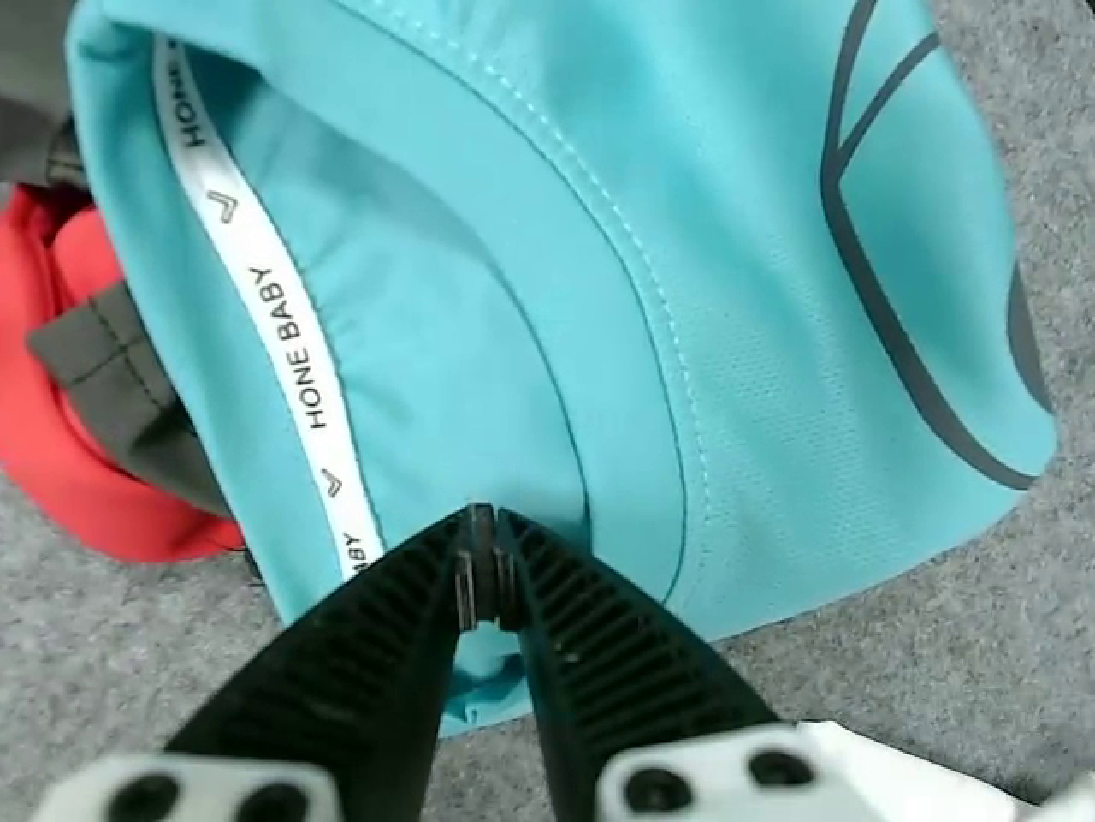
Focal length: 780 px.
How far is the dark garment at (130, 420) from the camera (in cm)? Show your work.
Actual span ~ 1.8 cm
Opposite edges: (92, 439), (179, 397)
Span in the image = sqrt((179 - 92)**2 + (439 - 397)**2) = 97 px
Distance = focal length * actual span / span in the image = 780 * 1.8 / 97 = 14.5 cm
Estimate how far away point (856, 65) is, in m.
0.140
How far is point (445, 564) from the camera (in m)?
0.114
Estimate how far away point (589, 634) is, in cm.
9.8
